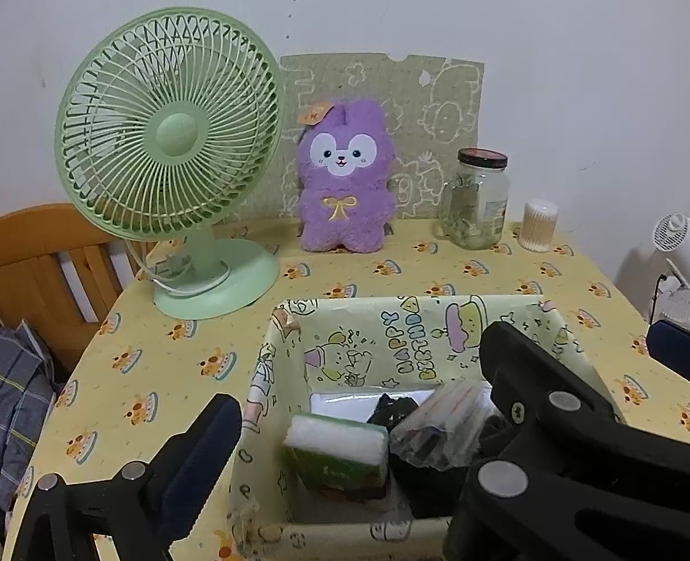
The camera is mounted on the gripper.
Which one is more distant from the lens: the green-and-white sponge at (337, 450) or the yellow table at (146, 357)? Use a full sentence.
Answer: Out of the green-and-white sponge at (337, 450) and the yellow table at (146, 357), the one further from the camera is the yellow table.
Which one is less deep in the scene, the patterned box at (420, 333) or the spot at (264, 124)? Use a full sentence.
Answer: Between the patterned box at (420, 333) and the spot at (264, 124), the lens is nearest to the patterned box at (420, 333).
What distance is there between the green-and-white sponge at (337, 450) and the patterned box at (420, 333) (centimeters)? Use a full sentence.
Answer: Measured in 3D, the distance from the green-and-white sponge at (337, 450) to the patterned box at (420, 333) is 10.9 centimeters.
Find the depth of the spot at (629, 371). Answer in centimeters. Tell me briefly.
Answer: The spot at (629, 371) sits 26.7 centimeters from the camera.
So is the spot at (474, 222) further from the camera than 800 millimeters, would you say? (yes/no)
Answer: No
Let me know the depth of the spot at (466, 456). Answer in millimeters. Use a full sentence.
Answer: The spot at (466, 456) lies at roughly 170 millimeters from the camera.
